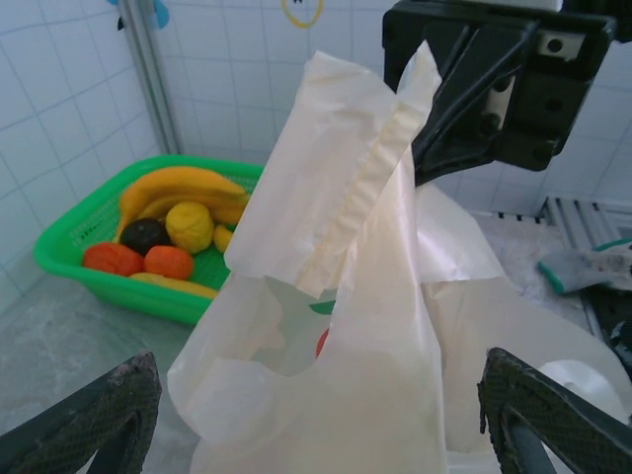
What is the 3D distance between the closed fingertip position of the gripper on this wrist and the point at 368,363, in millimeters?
25

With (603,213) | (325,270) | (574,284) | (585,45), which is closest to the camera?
(325,270)

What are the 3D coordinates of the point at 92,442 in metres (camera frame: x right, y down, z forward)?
(-0.040, 0.037, 0.069)

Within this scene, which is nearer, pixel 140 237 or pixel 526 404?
pixel 526 404

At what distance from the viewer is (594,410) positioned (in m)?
0.064

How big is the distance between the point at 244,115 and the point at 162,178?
0.256m

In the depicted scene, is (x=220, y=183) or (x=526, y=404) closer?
(x=526, y=404)

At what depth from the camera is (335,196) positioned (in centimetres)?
11.5

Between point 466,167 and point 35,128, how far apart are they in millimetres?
582

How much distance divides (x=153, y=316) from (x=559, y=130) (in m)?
0.471

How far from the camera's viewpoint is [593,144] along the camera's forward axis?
608 mm

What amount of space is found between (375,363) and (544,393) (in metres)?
0.051

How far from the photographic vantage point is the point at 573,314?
0.485 metres

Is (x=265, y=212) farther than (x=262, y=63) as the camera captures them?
No

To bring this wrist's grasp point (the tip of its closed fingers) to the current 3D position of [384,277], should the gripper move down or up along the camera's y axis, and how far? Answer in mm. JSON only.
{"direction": "up", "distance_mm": 21}

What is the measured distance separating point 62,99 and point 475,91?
0.611 metres

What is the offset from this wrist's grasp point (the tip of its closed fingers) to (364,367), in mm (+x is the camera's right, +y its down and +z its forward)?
(14, 5, 20)

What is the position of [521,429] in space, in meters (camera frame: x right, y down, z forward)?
(0.044, 0.041, 0.082)

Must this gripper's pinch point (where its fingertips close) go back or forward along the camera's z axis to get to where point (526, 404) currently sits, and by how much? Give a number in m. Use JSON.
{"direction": "back", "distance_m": 0.020}

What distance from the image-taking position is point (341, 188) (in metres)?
0.115

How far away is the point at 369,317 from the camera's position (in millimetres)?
117

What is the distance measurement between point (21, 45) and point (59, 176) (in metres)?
0.175

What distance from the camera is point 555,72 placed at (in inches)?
6.84

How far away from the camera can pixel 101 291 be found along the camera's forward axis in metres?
0.470

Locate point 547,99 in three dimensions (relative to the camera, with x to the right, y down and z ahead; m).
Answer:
(0.110, -0.066, 0.182)

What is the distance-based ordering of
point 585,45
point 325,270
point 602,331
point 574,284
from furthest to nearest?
point 574,284, point 602,331, point 585,45, point 325,270

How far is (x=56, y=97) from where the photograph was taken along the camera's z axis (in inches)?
21.64
